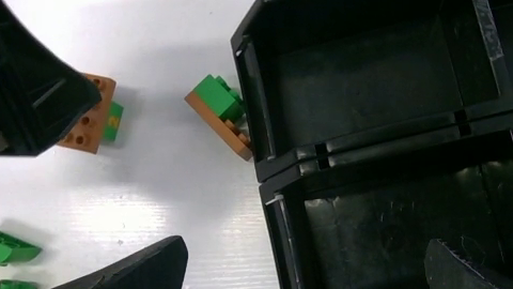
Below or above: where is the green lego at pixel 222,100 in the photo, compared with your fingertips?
above
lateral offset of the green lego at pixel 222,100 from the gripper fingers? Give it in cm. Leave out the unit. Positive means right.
-7.1
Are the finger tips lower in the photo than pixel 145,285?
no
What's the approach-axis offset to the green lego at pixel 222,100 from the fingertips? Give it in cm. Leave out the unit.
18.4
